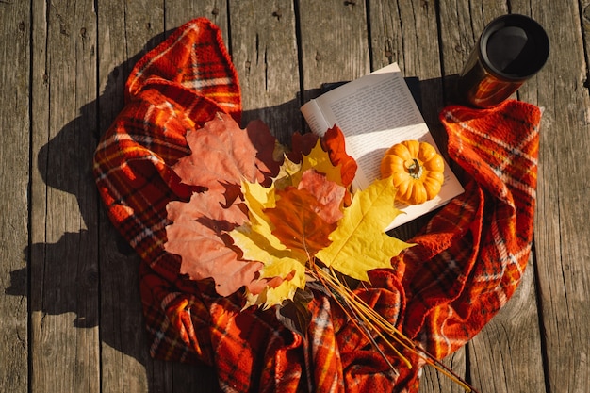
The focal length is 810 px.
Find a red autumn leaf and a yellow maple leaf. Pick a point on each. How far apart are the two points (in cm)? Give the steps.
Red autumn leaf: pixel (300, 221), depth: about 96.5 cm
Yellow maple leaf: pixel (365, 234), depth: about 98.9 cm
Difference across the image: about 8.1 cm
Depth difference = 98.9 - 96.5 = 2.4 cm
Straight-line distance = sqrt(difference across the image^2 + depth difference^2) = sqrt(8.1^2 + 2.4^2) = 8.4 cm
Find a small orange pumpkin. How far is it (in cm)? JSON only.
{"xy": [414, 171], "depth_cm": 110.0}
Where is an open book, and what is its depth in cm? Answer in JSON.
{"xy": [378, 129], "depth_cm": 113.6}
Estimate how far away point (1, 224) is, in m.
1.141
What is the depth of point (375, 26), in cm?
117.9
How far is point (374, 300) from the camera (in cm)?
108.3
